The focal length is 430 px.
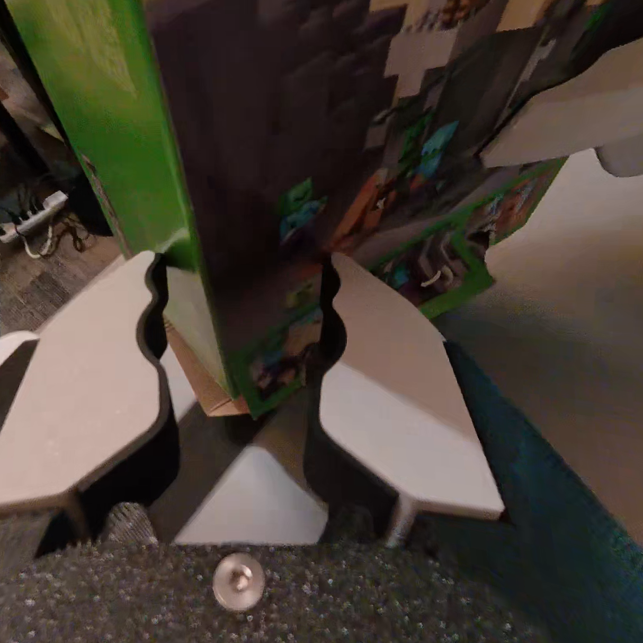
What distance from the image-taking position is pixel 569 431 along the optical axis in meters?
0.259

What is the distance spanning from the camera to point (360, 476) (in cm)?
7.0

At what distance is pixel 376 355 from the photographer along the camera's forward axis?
92 millimetres

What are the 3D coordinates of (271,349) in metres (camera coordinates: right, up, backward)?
(-0.019, -0.009, -0.152)

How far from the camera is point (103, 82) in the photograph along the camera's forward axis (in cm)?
8.1

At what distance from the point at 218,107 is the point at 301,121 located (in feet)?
0.076

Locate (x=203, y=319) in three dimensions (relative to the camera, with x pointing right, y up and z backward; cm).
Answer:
(-3.6, 0.1, -12.4)

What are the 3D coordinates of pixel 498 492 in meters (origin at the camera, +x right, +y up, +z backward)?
(0.025, -0.025, -0.071)

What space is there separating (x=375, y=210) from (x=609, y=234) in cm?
25.1

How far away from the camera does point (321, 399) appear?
3.16 inches

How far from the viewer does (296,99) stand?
8.8 cm

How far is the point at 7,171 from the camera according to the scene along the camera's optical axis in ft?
5.021

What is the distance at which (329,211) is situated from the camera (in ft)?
0.403

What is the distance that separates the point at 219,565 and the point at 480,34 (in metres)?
0.135

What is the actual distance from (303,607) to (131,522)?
2.4cm

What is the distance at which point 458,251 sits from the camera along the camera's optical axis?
0.206 meters
